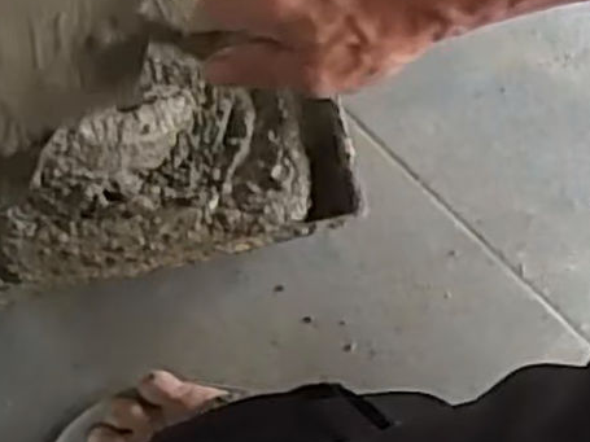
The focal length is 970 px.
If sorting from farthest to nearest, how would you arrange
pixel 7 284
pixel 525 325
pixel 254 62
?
1. pixel 525 325
2. pixel 7 284
3. pixel 254 62

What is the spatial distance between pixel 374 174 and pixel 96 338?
224 millimetres

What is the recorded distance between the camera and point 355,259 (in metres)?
0.675

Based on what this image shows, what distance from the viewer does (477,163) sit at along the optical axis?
699mm

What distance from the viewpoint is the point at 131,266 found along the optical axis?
61.1cm

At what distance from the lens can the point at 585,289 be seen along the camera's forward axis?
0.685 m

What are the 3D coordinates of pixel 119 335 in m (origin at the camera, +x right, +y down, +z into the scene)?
(-0.118, 0.077, 0.655)

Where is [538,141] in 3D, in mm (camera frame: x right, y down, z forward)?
(174, -57, 704)

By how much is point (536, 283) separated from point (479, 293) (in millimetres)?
41

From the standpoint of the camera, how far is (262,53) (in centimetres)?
50.6

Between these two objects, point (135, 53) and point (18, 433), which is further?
point (18, 433)

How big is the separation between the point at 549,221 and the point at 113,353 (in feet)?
1.038

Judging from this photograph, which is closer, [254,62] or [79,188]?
[254,62]

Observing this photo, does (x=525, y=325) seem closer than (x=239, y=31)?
No

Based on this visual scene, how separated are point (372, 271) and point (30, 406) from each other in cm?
24.7

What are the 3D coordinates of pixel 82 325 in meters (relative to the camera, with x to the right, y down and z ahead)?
(-0.144, 0.071, 0.655)

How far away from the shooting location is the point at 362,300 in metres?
0.669

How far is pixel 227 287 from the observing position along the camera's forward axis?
67.0cm

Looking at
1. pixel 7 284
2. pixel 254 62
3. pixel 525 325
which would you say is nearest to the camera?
pixel 254 62

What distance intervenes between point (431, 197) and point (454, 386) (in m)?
0.132

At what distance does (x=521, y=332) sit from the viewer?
67.5 centimetres

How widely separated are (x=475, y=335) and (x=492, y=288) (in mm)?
35

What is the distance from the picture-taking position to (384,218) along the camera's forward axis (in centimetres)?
68.4
